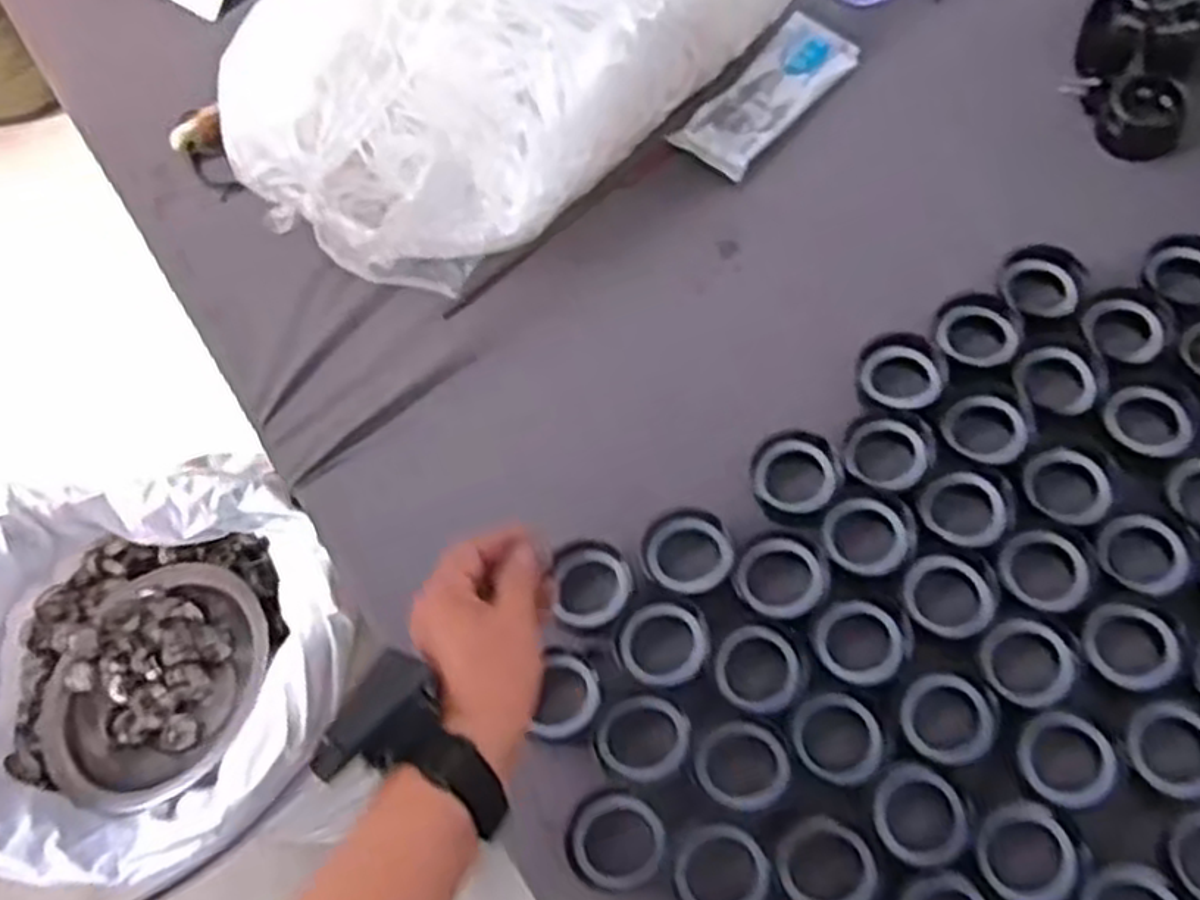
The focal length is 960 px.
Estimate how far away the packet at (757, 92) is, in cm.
86.8
